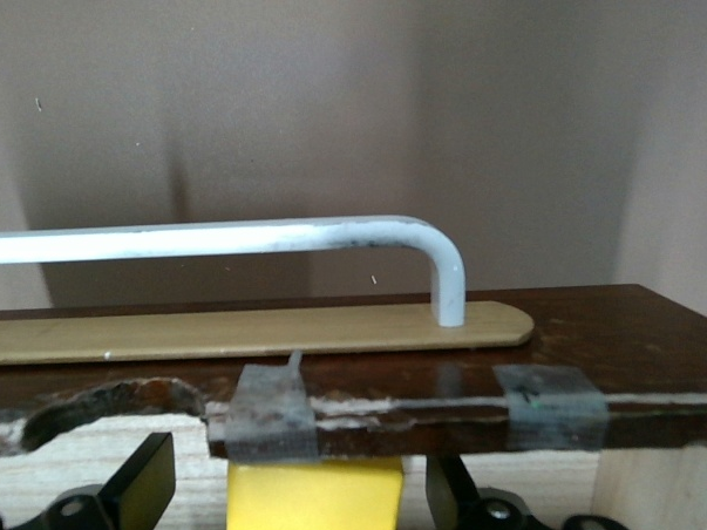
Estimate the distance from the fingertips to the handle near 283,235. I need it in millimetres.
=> approximately 85mm
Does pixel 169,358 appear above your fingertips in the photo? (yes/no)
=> yes
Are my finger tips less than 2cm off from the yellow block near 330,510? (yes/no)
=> no
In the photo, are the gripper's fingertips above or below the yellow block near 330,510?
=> above
